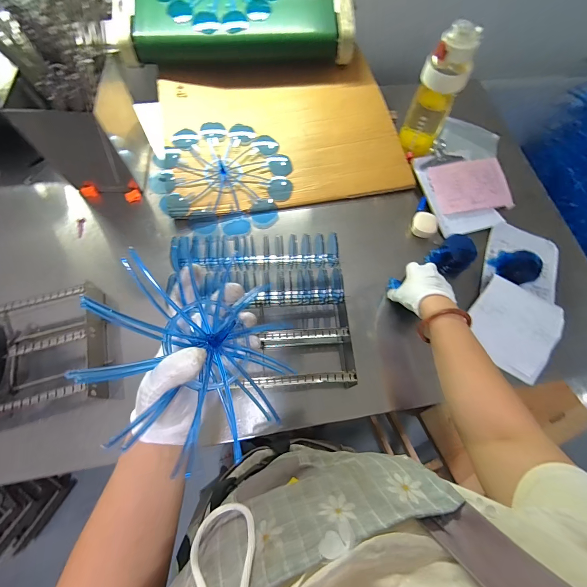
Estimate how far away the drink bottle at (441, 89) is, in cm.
63.3
